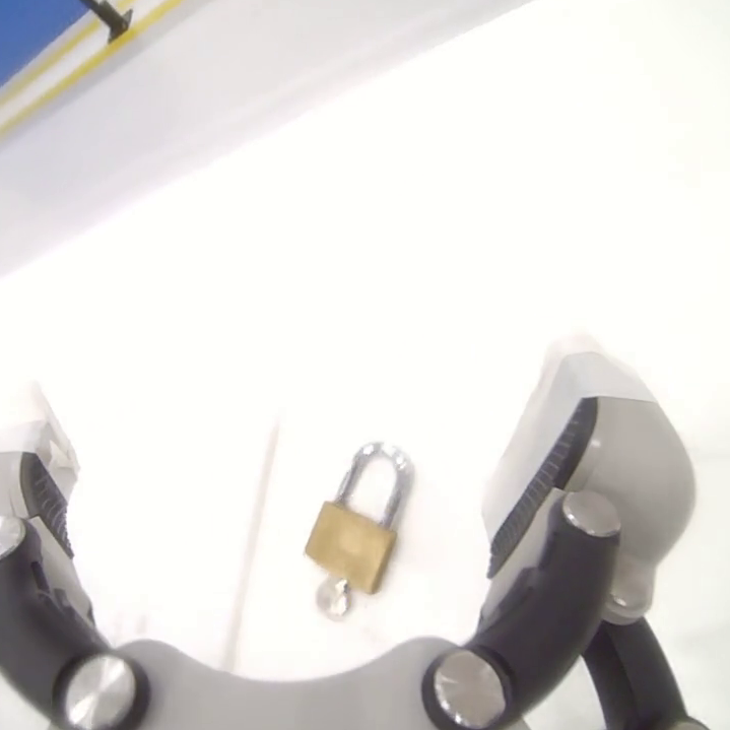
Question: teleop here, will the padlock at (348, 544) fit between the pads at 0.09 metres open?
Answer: Yep

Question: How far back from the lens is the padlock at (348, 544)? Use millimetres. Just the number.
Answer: 265

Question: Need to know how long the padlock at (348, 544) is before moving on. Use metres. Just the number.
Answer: 0.076

